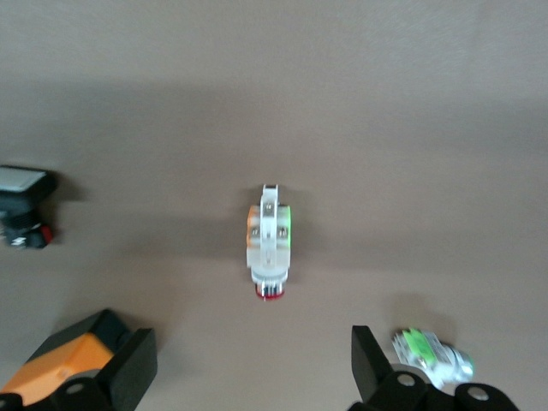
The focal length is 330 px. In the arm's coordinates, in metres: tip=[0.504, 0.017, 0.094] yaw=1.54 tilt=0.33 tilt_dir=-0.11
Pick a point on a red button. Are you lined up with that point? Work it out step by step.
Red button: at (270, 244)
Going straight down, the gripper lands at: (263, 259)
Offset right in the picture ≈ 0.005 m
Offset up in the picture ≈ 0.011 m
Picture right, in the arm's axes = (cos(yaw), sin(yaw)) = (cos(1.54), sin(1.54)) = (0.031, 1.000)
Picture up, in the arm's axes = (-sin(yaw), cos(yaw)) = (-1.000, 0.031)
Move = offset right × picture right + offset up × picture up = 0.005 × (0.031, 1.000) + 0.011 × (-1.000, 0.031) = (-0.011, 0.005) m
New position = tip + move = (0.504, 0.017) + (-0.011, 0.005) = (0.493, 0.022) m
Distance to move = √((-0.011)² + 0.005²) = 0.012 m
Lined up (within 0.02 m)? 0.012 < 0.02, so yes
